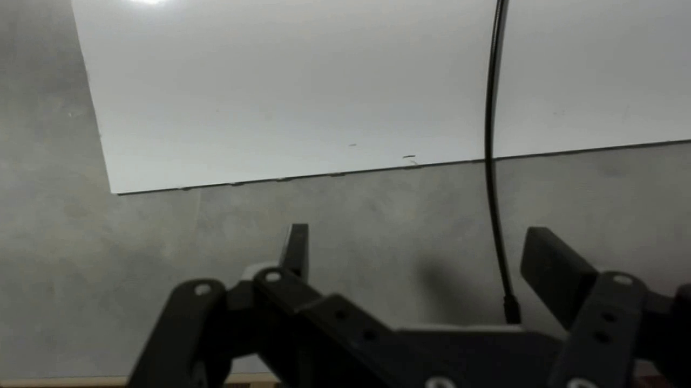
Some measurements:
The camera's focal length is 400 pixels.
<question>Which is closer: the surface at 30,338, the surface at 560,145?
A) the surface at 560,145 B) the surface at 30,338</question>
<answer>A</answer>
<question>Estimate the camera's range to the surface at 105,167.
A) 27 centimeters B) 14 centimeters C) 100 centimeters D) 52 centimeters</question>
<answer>A</answer>
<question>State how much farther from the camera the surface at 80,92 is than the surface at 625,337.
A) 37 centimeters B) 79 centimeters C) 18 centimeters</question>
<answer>C</answer>
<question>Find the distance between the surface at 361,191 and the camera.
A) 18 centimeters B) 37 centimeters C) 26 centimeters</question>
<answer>C</answer>
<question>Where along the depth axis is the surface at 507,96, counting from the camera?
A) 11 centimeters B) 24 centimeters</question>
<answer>B</answer>
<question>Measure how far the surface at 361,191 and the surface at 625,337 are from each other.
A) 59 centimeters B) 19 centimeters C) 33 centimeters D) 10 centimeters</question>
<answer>B</answer>
